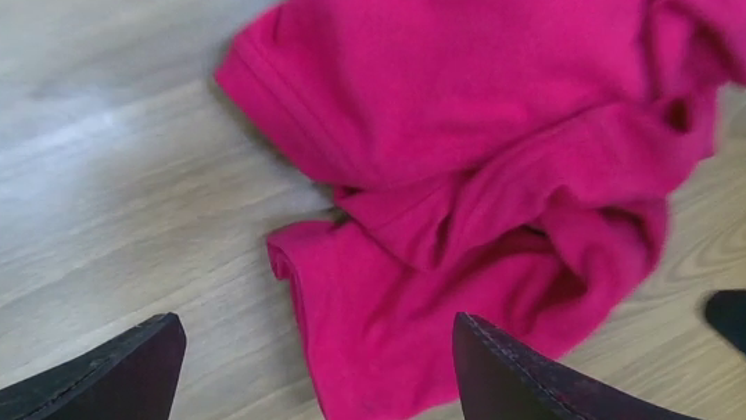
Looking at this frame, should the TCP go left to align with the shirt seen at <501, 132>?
Nope.
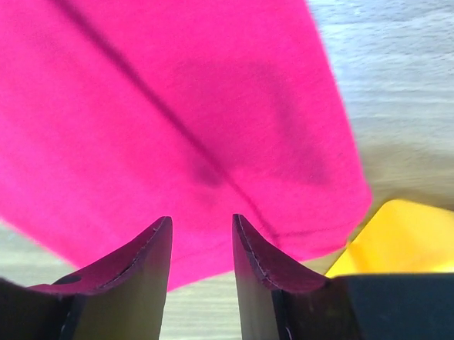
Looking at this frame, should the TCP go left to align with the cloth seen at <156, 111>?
Yep.
